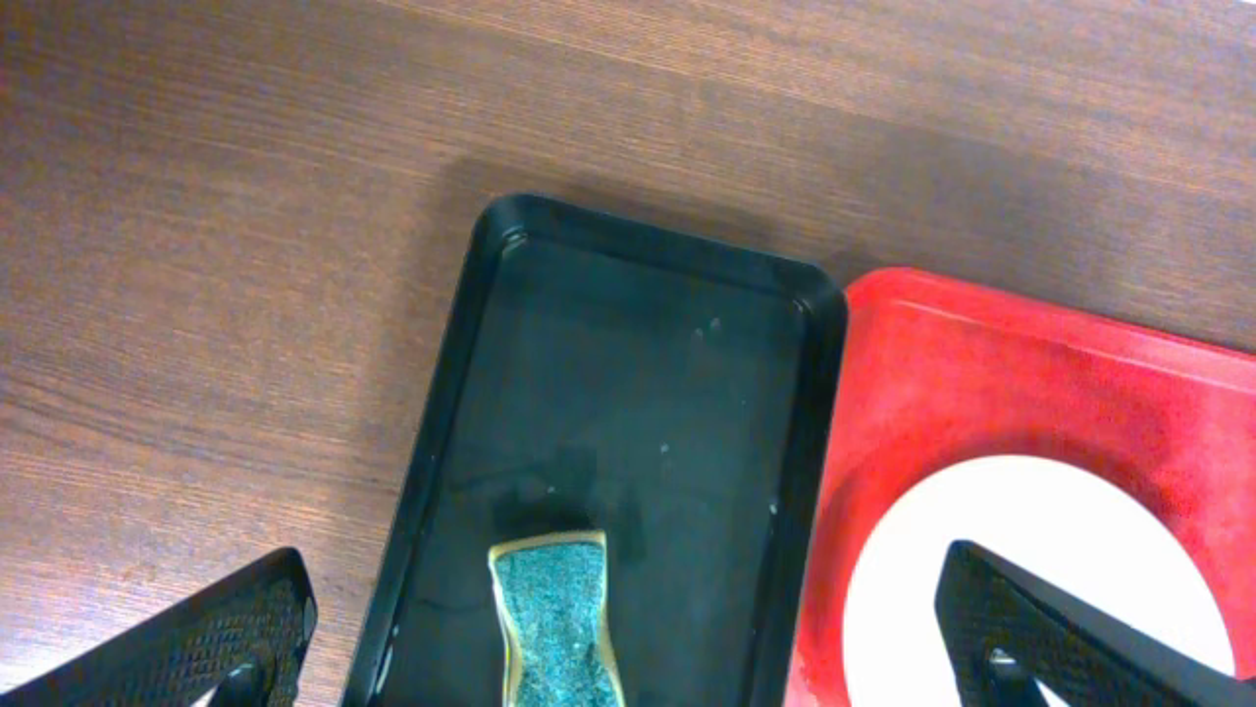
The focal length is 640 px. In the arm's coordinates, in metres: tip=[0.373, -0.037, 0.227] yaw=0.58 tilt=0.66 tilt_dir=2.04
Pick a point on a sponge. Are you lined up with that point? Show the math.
Sponge: pixel (546, 568)
Going straight down, the gripper lands at: (587, 513)
Offset right in the image ≈ -0.019 m
Offset up in the image ≈ -0.023 m
Image right, in the arm's axes = (cos(yaw), sin(yaw)) = (cos(0.58), sin(0.58)) = (0.836, 0.548)
Image up, in the arm's axes = (-sin(yaw), cos(yaw)) = (-0.548, 0.836)
Move = offset right × image right + offset up × image up = -0.019 × (0.836, 0.548) + (-0.023) × (-0.548, 0.836) = (-0.003, -0.030) m
Goal = tip + move = (0.373, -0.037) + (-0.003, -0.030) = (0.370, -0.067) m
Distance to move = √((-0.003)² + (-0.030)²) = 0.030 m
Lined up (within 0.02 m)? 0.030 ≥ 0.02, so no
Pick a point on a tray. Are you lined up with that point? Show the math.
Tray: pixel (634, 383)
Going straight down, the gripper lands at: (587, 513)
Offset right in the image ≈ 0.023 m
Offset up in the image ≈ 0.066 m
Image right, in the arm's axes = (cos(yaw), sin(yaw)) = (cos(0.58), sin(0.58)) = (0.836, 0.548)
Image up, in the arm's axes = (-sin(yaw), cos(yaw)) = (-0.548, 0.836)
Move = offset right × image right + offset up × image up = 0.023 × (0.836, 0.548) + 0.066 × (-0.548, 0.836) = (-0.017, 0.068) m
Goal = tip + move = (0.373, -0.037) + (-0.017, 0.068) = (0.356, 0.031) m
Distance to move = √((-0.017)² + 0.068²) = 0.070 m
Lined up (within 0.02 m)? 0.070 ≥ 0.02, so no
